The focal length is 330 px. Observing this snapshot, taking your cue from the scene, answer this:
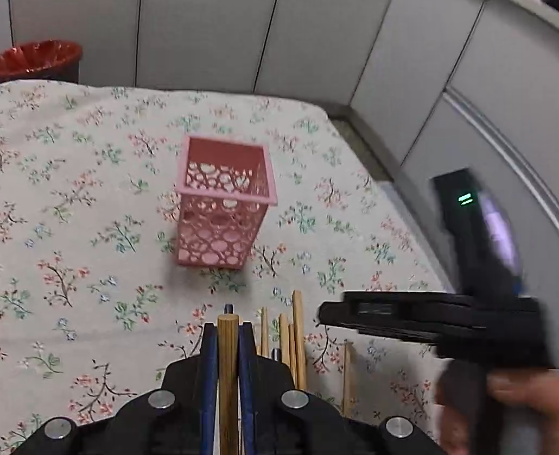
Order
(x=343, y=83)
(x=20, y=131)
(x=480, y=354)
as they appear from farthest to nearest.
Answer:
(x=343, y=83), (x=20, y=131), (x=480, y=354)

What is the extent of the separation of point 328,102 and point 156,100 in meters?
0.890

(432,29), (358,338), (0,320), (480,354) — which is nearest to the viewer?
(480,354)

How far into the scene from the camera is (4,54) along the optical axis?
1.824ft

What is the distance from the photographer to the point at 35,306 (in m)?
0.224

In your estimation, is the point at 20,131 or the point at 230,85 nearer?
the point at 20,131

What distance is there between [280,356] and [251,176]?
6.43 inches

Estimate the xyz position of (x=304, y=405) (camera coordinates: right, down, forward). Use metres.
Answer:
(0.007, 0.043, 0.073)

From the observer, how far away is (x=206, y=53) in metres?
0.922

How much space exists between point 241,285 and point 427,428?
232mm

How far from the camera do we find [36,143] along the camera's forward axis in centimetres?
34.3

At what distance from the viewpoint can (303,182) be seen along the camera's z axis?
432mm

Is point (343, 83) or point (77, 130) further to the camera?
point (343, 83)

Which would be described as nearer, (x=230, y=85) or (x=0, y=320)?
(x=0, y=320)

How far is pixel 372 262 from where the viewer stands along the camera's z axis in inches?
14.85

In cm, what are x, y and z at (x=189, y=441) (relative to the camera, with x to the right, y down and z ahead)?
(-1.8, 4.7, 6.1)

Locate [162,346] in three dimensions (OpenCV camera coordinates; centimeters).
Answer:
(-9.3, 9.6, 24.5)

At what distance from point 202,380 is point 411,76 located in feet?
3.558

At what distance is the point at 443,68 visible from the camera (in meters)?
0.799

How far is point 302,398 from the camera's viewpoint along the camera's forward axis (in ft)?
0.250

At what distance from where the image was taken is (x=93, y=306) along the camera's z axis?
9.68 inches

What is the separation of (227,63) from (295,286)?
0.891 metres

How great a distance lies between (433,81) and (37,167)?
97.7cm
